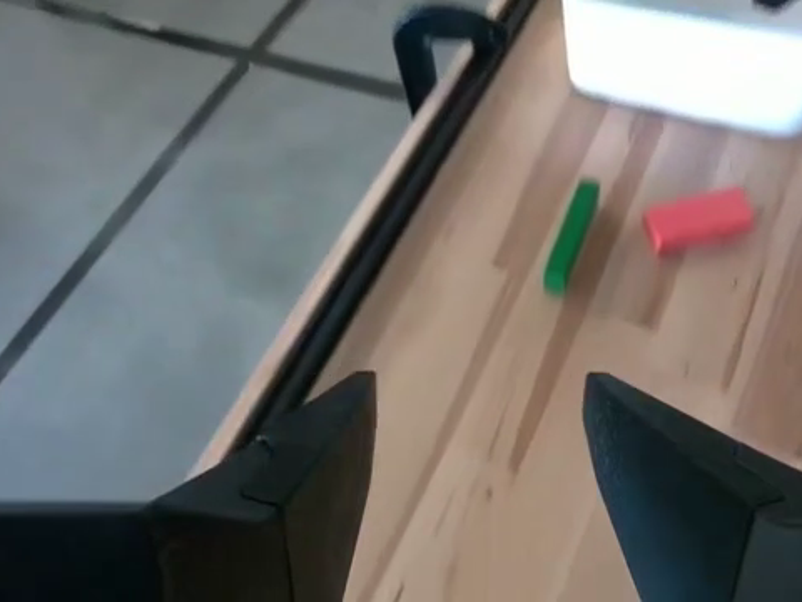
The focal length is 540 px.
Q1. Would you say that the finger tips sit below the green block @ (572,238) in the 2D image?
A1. yes

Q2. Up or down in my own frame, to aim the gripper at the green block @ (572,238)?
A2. down

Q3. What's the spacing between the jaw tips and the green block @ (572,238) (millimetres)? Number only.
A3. 254

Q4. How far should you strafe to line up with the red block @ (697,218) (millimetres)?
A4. 154 right

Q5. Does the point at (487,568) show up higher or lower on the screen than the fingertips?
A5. lower

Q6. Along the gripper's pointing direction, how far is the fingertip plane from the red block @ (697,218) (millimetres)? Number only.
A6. 247

